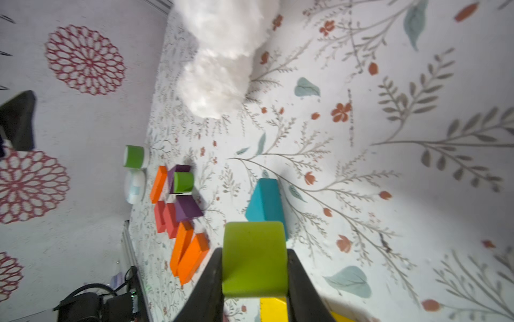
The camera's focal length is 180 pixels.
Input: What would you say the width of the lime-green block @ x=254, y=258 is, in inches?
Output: 1.2 inches
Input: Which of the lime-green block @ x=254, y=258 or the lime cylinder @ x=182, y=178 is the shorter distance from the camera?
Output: the lime-green block
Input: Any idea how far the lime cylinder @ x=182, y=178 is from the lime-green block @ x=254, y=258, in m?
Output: 0.273 meters
